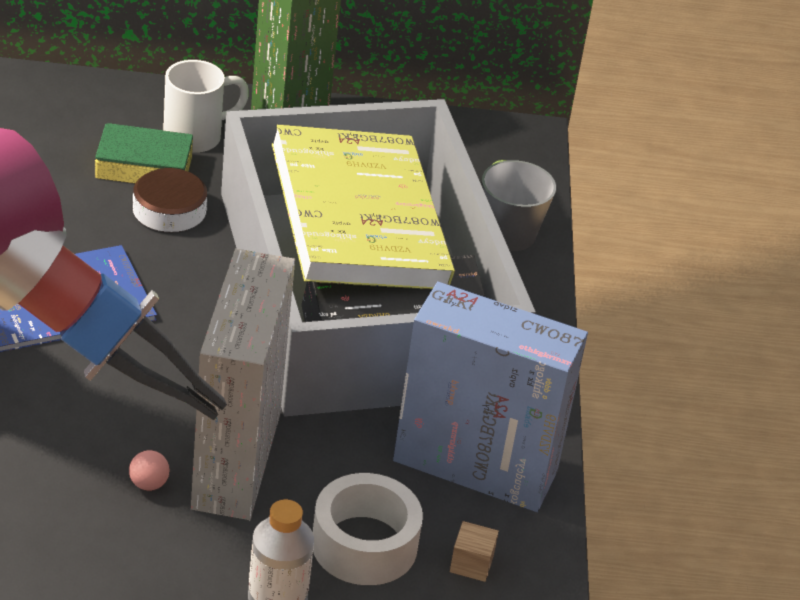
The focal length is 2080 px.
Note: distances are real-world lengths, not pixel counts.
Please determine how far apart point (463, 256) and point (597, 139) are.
1.81 m
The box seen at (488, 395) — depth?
2.05 m
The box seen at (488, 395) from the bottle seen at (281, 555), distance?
0.27 m
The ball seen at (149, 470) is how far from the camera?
2.07 m
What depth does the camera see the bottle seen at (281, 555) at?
1.93 m
